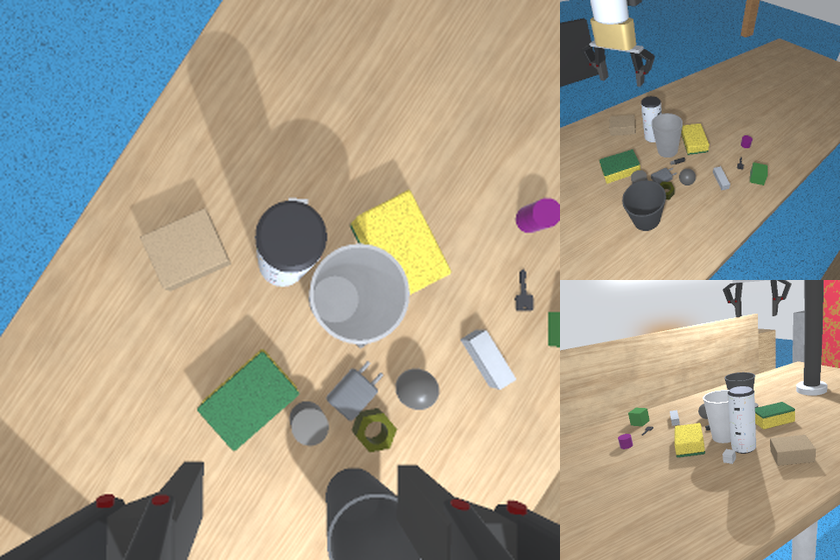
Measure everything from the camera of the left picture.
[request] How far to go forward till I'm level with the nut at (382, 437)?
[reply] 25.1cm.
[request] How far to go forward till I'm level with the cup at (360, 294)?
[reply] 25.0cm.
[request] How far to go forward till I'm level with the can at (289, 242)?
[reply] 12.4cm.
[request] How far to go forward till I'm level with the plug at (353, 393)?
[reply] 24.3cm.
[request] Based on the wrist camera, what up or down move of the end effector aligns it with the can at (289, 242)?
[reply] 11.8cm up.
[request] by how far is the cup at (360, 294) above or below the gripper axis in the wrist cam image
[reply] 8.9cm up.
